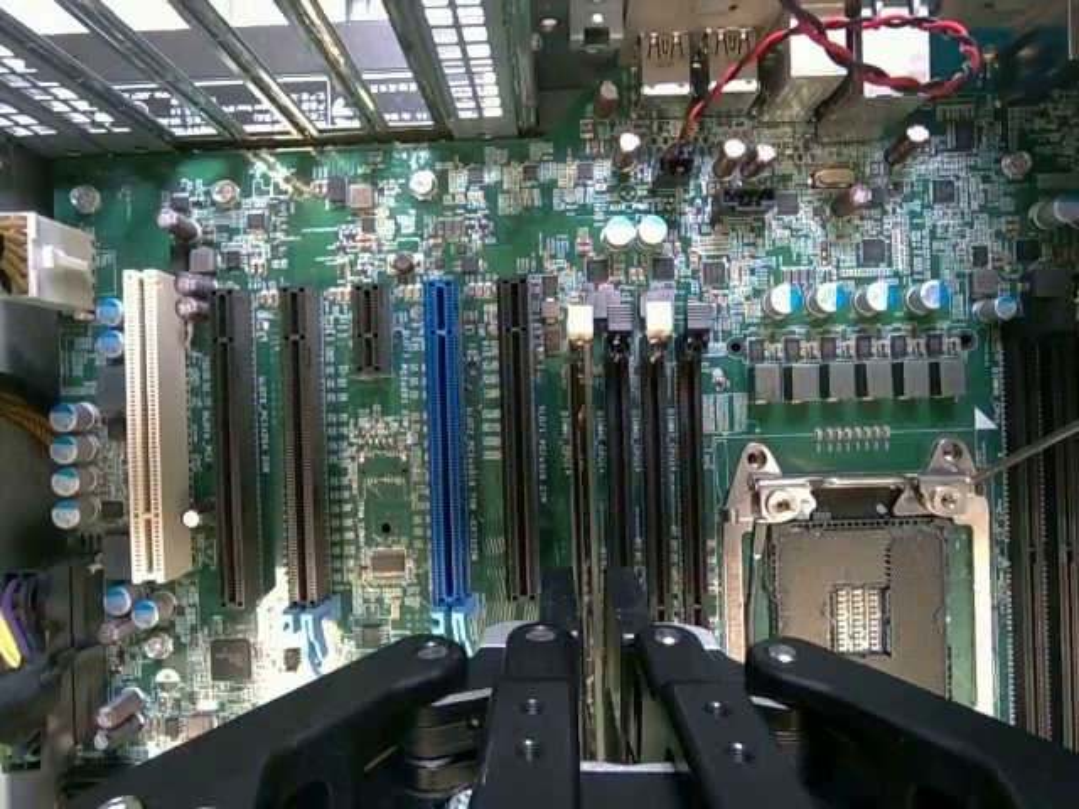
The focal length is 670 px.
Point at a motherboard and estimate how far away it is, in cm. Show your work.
Position in the image: (395, 383)
Edges: (59, 441), (1003, 397)
Size in pixels = sqrt((1003 - 59)**2 + (441 - 397)**2) = 945 px
Actual size ~ 27.2 cm
Depth = focal length * actual size / size in pixels = 670 * 27.2 / 945 = 19.3 cm
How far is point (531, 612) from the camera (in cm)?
19.2
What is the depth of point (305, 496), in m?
0.187
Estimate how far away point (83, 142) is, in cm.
18.7
